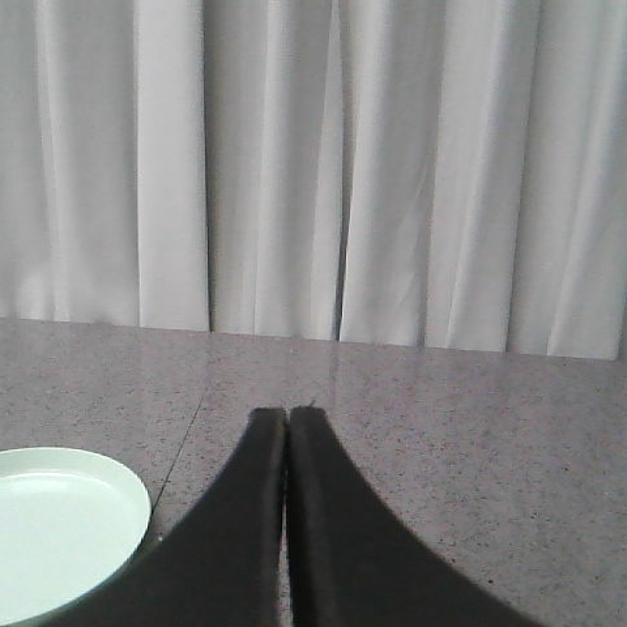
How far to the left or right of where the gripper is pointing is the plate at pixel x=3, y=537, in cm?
left 18.6
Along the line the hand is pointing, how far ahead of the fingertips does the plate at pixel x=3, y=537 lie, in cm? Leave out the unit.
24.3
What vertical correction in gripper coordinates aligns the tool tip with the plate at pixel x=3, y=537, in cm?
down 23.5
